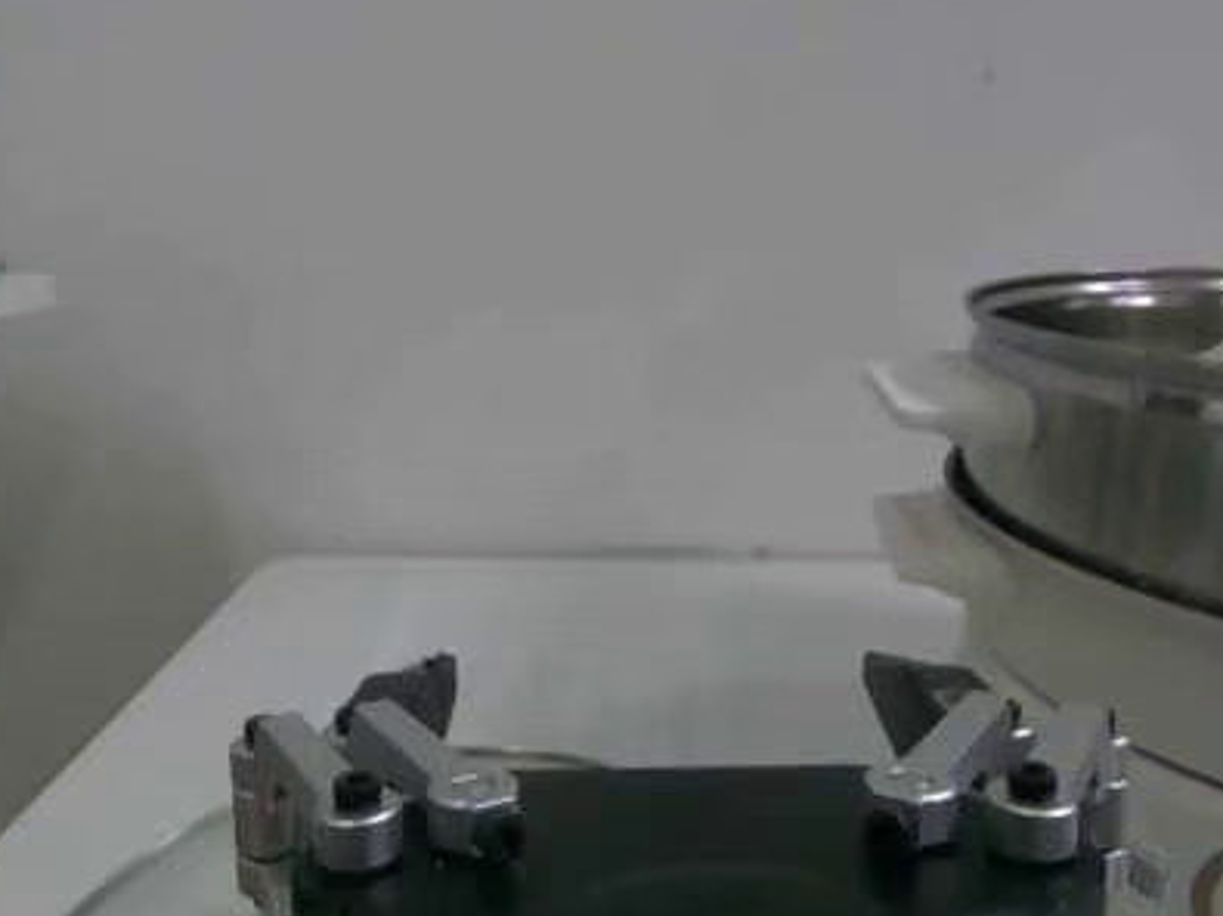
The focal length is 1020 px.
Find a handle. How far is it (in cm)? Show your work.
Pixel: (948, 397)
Opposite edges: (880, 399), (1032, 399)
Size in the image = 1032 - 880 = 152 px
Physical size: about 5.1 cm
Distance from the camera = focal length * physical size / size in the image = 1020 * 5.1 / 152 = 34.2 cm
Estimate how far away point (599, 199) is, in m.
0.67
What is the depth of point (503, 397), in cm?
70.4
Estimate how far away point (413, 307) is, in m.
0.69
